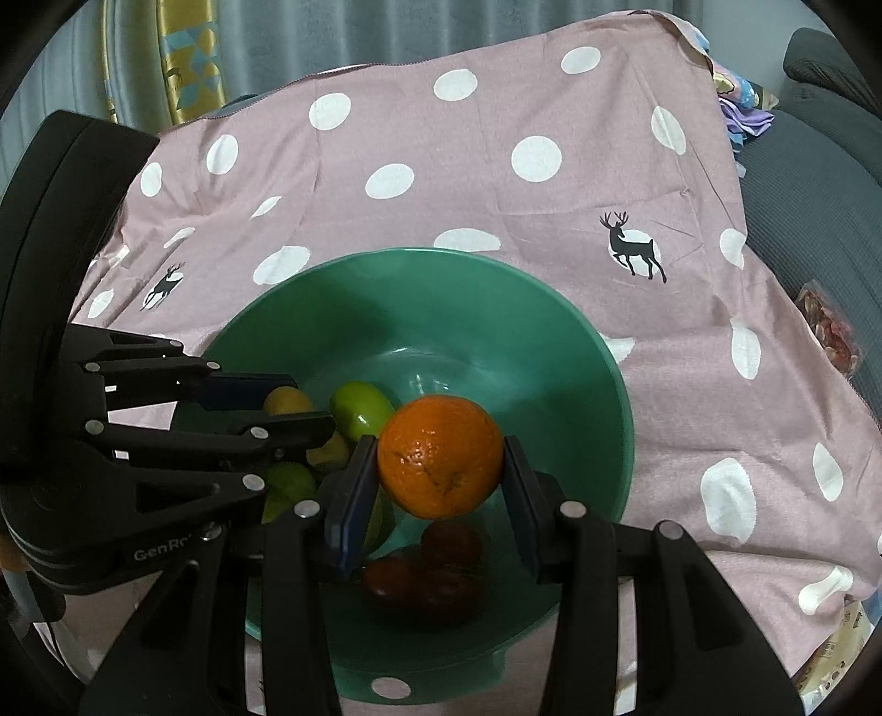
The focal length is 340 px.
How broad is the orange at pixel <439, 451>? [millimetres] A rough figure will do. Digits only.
39
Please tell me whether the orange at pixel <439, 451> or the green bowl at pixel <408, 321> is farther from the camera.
green bowl
